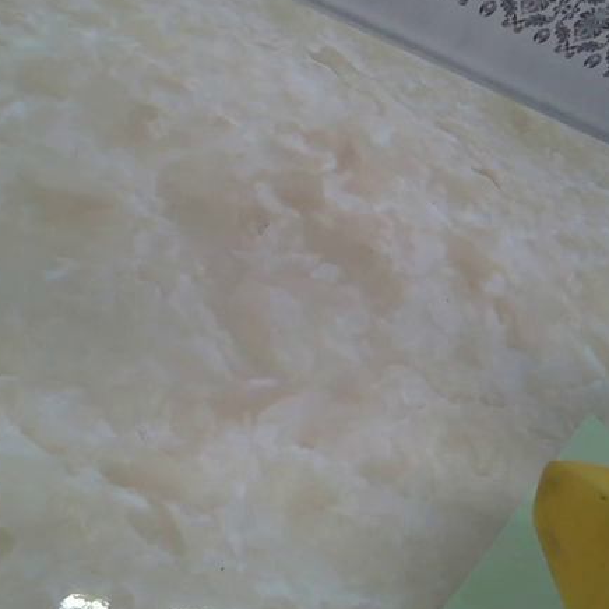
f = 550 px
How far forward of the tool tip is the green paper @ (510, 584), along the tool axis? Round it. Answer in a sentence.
Measured along the approach axis, the fingertips are short of the green paper @ (510, 584) by 12 cm.

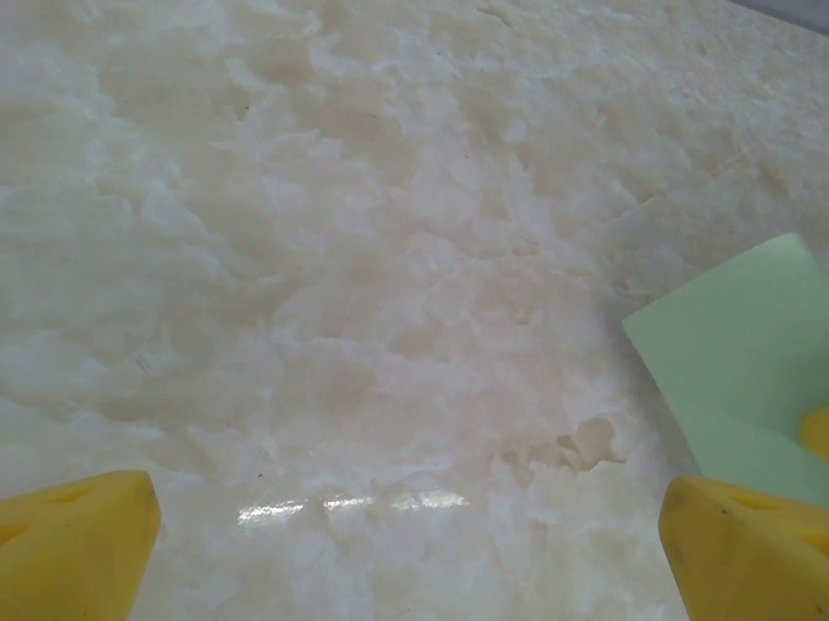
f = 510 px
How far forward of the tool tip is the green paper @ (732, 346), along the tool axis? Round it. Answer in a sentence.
Measured along the approach axis, the fingertips are short of the green paper @ (732, 346) by 15 cm.

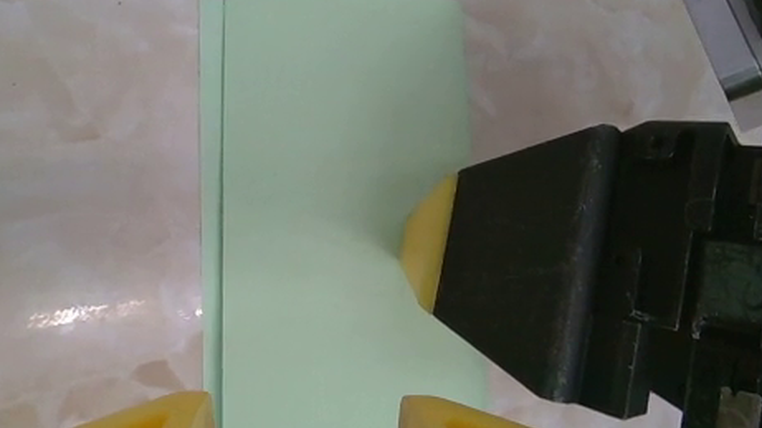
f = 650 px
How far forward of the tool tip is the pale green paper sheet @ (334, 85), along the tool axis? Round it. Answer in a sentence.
Measured along the approach axis, the fingertips are short of the pale green paper sheet @ (334, 85) by 15 cm.

